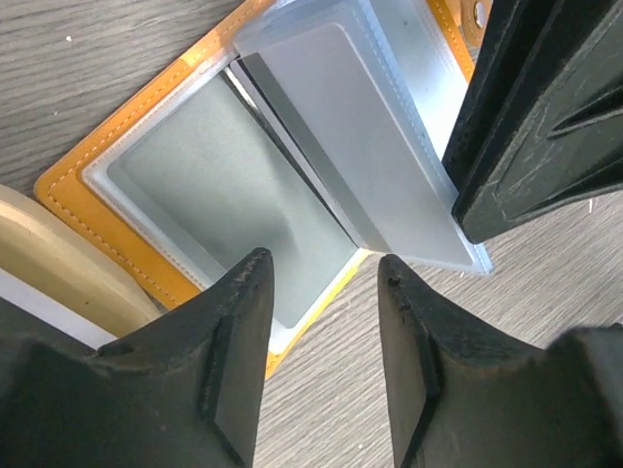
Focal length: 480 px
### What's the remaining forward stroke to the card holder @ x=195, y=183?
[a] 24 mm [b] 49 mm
[a]

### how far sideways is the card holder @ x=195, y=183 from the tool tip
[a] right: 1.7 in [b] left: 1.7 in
[b]

